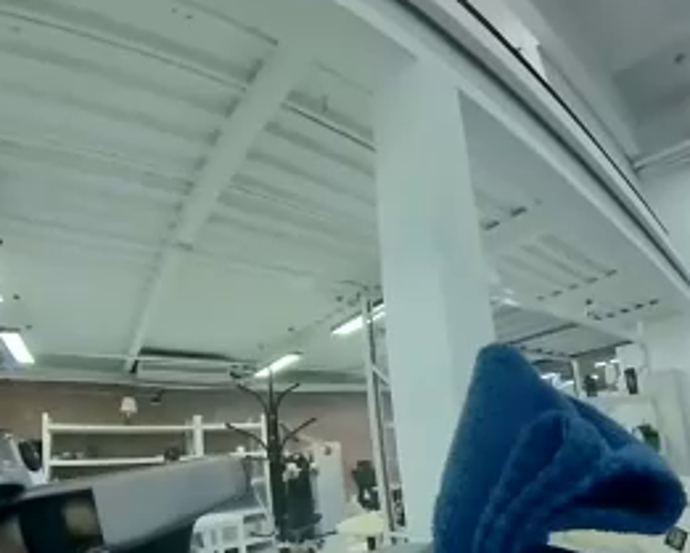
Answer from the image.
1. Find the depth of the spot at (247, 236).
9.9 ft.
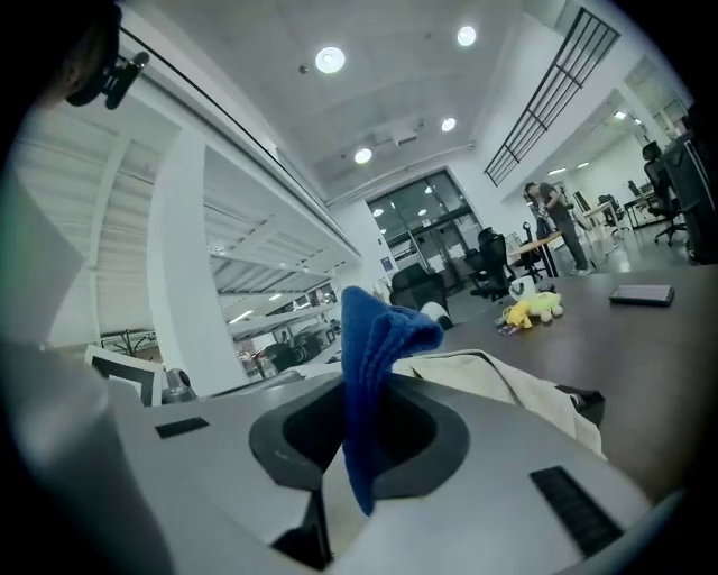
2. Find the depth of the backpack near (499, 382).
0.6 ft.
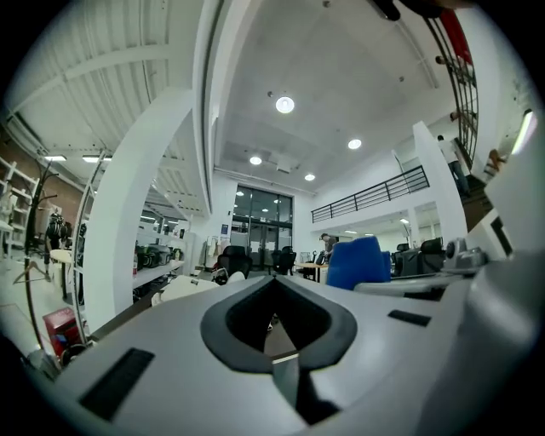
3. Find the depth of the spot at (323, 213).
22.7 ft.
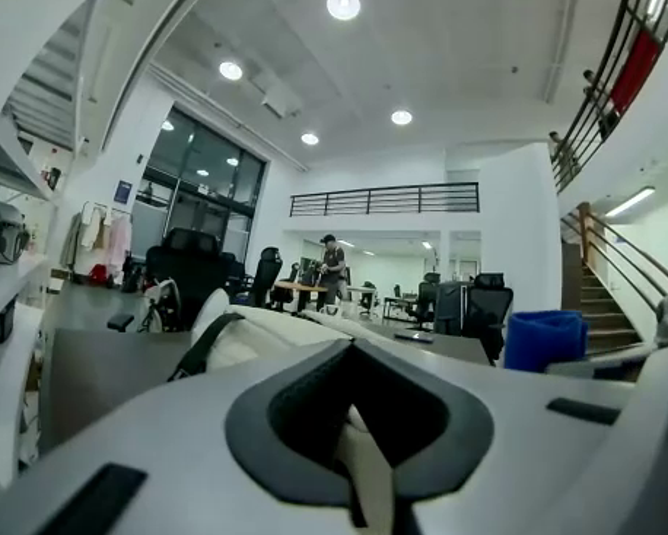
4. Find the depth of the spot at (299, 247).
25.7 ft.
